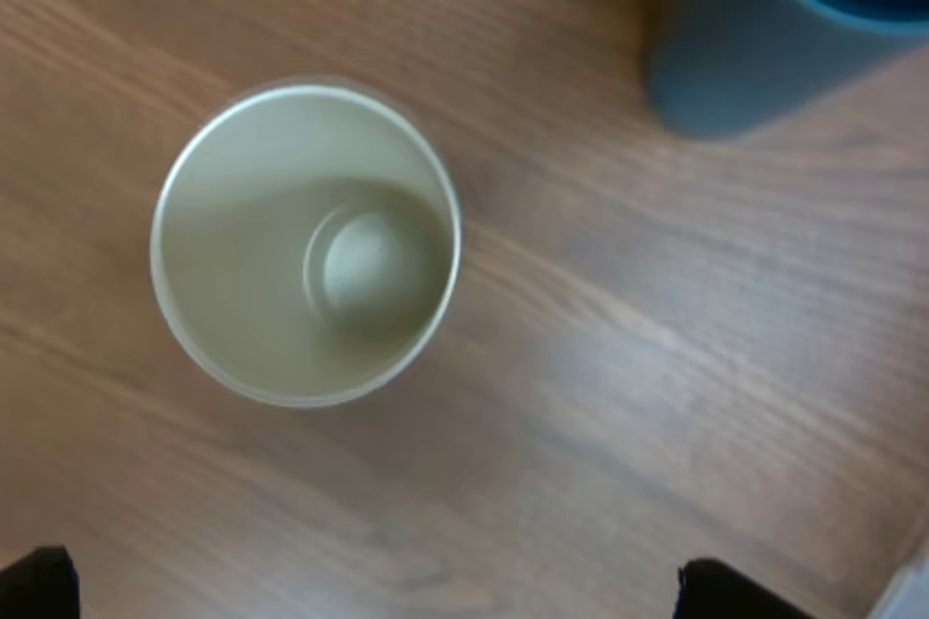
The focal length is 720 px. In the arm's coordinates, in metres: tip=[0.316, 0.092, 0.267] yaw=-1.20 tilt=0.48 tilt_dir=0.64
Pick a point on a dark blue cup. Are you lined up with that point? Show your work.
Dark blue cup: at (801, 5)
Where the gripper would land: (454, 397)
Offset right in the picture ≈ 0.094 m
Offset up in the picture ≈ 0.119 m
Picture right, in the arm's axes = (cos(yaw), sin(yaw)) = (cos(-1.20), sin(-1.20)) = (0.362, -0.932)
Picture up, in the arm's axes = (-sin(yaw), cos(yaw)) = (0.932, 0.362)
Move = offset right × picture right + offset up × picture up = 0.094 × (0.362, -0.932) + 0.119 × (0.932, 0.362) = (0.145, -0.045) m
Target = tip + move = (0.316, 0.092) + (0.145, -0.045) = (0.461, 0.047) m
Distance to move = √(0.145² + (-0.045)²) = 0.152 m
Lined up (within 0.02 m)? 0.152 ≥ 0.02, so no
